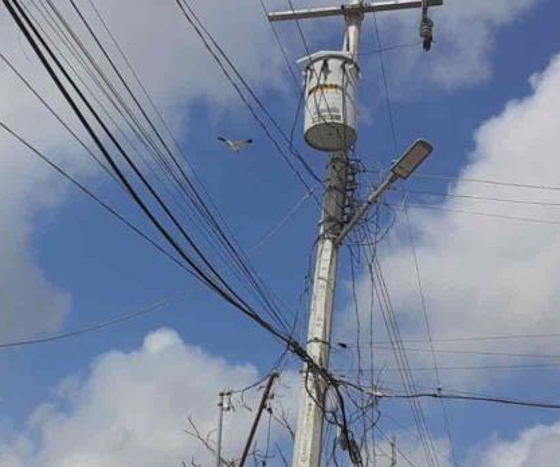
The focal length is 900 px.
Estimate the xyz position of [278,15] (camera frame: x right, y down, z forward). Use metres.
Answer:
(-0.02, -3.36, 14.06)

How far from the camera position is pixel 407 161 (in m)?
12.2

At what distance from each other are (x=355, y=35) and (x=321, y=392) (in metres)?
5.68

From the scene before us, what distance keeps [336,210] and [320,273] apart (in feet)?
3.42

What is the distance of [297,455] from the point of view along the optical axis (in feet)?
35.5

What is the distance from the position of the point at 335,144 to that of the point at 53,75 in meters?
7.44

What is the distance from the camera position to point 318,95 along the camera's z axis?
13.2m

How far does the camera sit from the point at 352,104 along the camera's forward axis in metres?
13.3

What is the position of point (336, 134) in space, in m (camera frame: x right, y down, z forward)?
(0.81, -1.42, 13.07)

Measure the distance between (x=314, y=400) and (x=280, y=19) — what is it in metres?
6.19

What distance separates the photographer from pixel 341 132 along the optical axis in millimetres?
13056

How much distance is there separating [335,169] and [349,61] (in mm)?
1706

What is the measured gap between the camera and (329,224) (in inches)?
487

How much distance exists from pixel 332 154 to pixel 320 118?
1.82ft

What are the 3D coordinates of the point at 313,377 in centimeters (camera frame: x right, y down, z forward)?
(42, 180, 1115)

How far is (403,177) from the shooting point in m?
12.4

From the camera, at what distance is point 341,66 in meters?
13.4

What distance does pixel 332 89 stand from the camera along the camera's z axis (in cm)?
1321
